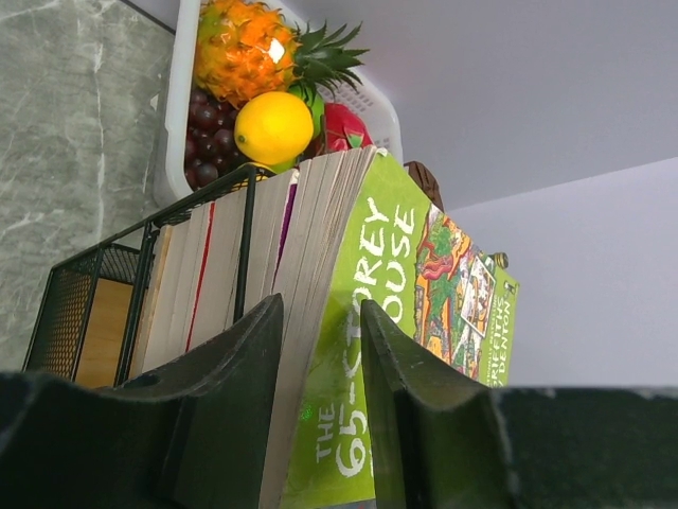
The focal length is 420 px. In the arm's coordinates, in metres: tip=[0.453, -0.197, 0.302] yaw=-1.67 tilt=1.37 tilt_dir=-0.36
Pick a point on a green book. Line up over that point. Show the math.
Green book: at (398, 253)
Going straight down, the gripper lands at: (321, 306)
Gap right in the image ≈ 0.033 m
Gap up in the image ≈ 0.028 m
Image right, in the arm's axes = (cos(yaw), sin(yaw)) = (cos(-1.67), sin(-1.67)) = (-0.099, -0.995)
Image up, in the arm's axes = (-sin(yaw), cos(yaw)) = (0.995, -0.099)
Move = gap right * image right + gap up * image up = 0.033 * (-0.099, -0.995) + 0.028 * (0.995, -0.099) = (0.025, -0.036) m
New position = tip + move = (0.453, -0.197) + (0.025, -0.036) = (0.478, -0.233) m
Length of the move = sqrt(0.025^2 + (-0.036)^2) = 0.044 m
Already lined up (within 0.02 m)? 0.044 >= 0.02, so no
